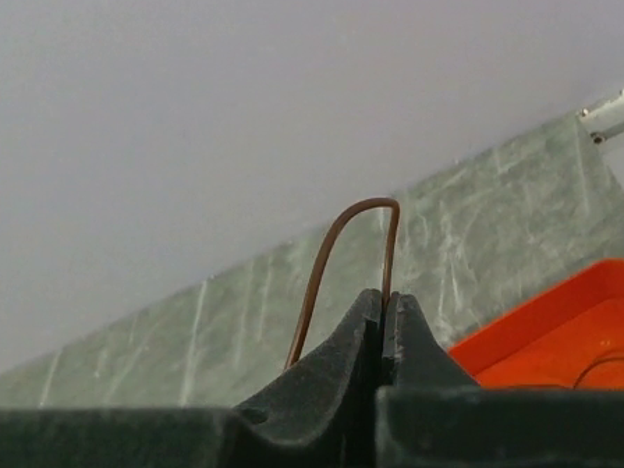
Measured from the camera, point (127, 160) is 16.3in away.
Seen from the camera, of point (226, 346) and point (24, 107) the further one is point (226, 346).
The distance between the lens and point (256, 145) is 16.5in.
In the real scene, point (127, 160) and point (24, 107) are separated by 2.6in, point to point.
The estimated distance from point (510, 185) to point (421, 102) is 3.6in.
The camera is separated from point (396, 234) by 17.8in.
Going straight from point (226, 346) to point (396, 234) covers 6.1in.
